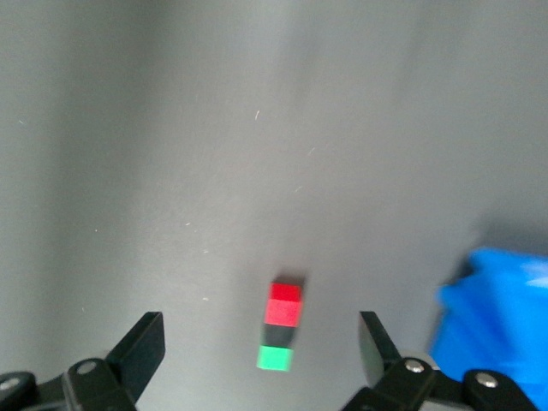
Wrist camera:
Straight-line distance, the blue bin @ [501, 318] to the red cube @ [285, 304]? (in centimeters) Round it. Spell it out.
Twenty-two centimetres
Quick check: how far is the surface at [330, 387] from the surface at [62, 20]? (in centimeters) Round it. Spell it out.
Fifty-four centimetres
Kindly provide the distance between the surface at [136, 273] and the surface at [54, 114]. (in centimeters) Round it. Spell it out.
Twenty centimetres
What's the distance to the red cube @ [285, 304] from the camera position? (in centimeters) Round it. Spell it out.
Thirty-nine centimetres
Could you work out the distance between the surface at [245, 21] and the surface at [262, 106]? (in centimeters) Round it. Spell it out.
Eight centimetres
The blue bin @ [501, 318] vs the surface at [461, 347], which is nearer the lens?
The blue bin @ [501, 318]
What distance separates the surface at [54, 114] from the camera? (in centimeters) Round it. Spell it out.
Thirty-four centimetres
